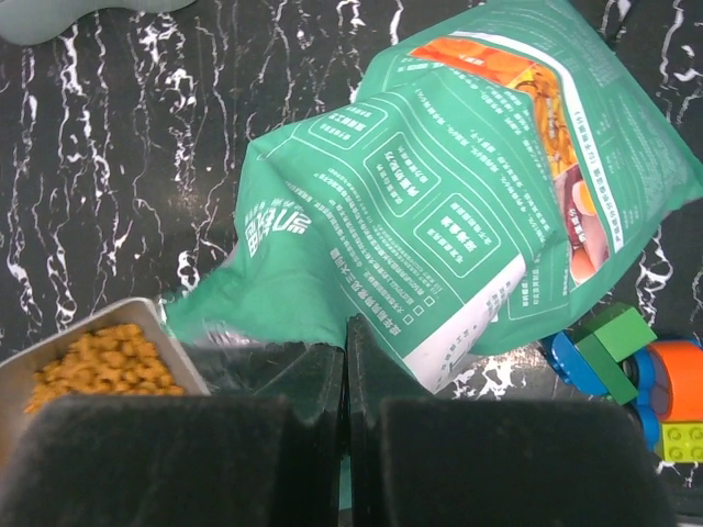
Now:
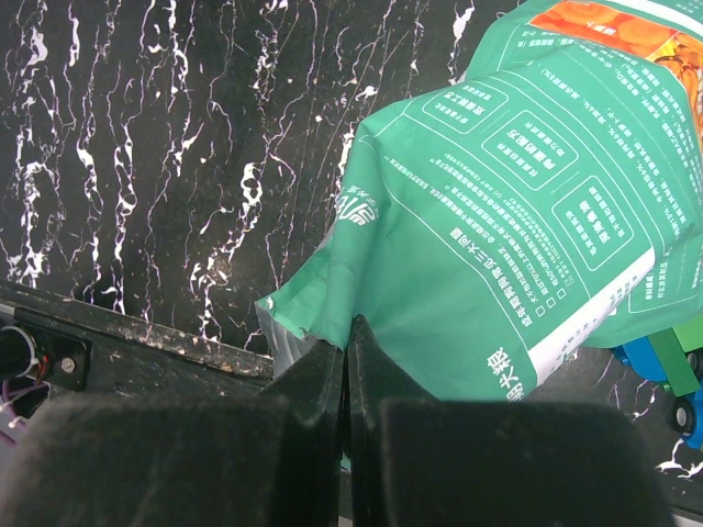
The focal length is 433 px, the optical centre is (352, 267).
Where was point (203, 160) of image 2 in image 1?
[137, 256]
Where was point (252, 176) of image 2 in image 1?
[187, 264]
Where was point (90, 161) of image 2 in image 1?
[23, 275]
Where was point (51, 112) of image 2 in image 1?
out of view
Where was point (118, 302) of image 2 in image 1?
hidden
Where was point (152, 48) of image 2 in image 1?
[71, 158]
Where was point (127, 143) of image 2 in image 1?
[59, 251]
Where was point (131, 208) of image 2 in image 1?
[71, 314]
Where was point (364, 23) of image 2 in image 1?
[269, 107]
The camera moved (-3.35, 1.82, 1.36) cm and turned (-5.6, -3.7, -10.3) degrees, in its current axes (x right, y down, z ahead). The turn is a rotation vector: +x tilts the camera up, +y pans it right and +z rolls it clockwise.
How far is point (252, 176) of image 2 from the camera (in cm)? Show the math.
Same point in image 1: (187, 264)
Lens distortion: small
Without the rotation = (187, 264) rotated by (5.6, 3.7, 10.3) degrees = (224, 196)
Disparity in x = 224 − 252 = -28 px
Pixels from centre = 224 − 352 = -128 px
Depth = (focal length × move right − pixels from centre × move ahead) ÷ disparity = (433 × (-3.35) − (-128) × 1.36) ÷ (-28) = (-1450.55 − (-174.08)) ÷ (-28) = -1276.47 ÷ (-28) = 45.6 cm
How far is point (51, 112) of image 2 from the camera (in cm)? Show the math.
Same point in image 1: out of view, so can't triangulate
Estimated depth ≈ 50.7 cm
